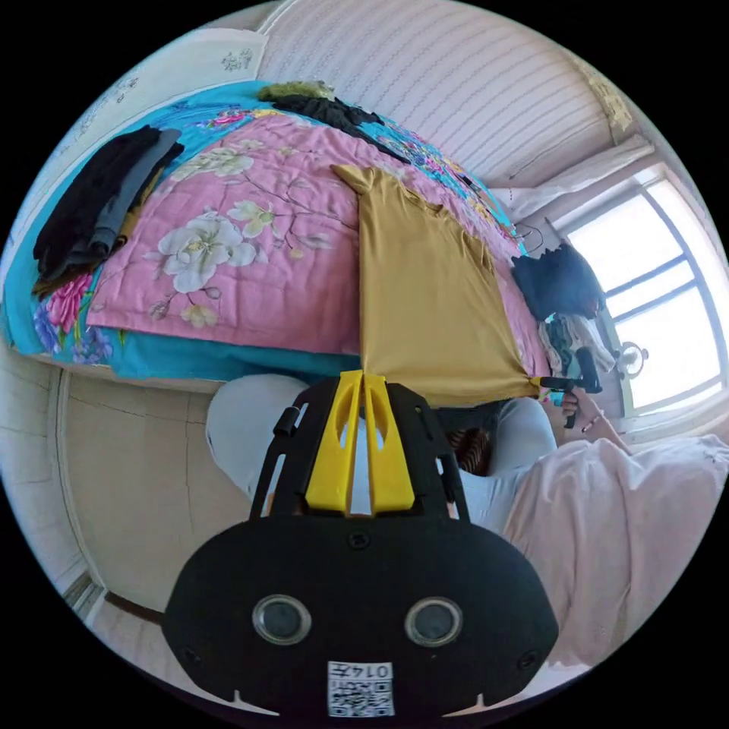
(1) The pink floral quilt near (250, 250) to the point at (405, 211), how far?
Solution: approx. 42.8cm
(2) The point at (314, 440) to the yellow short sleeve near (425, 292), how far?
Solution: approx. 40.3cm
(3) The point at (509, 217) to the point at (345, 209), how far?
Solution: approx. 255.1cm
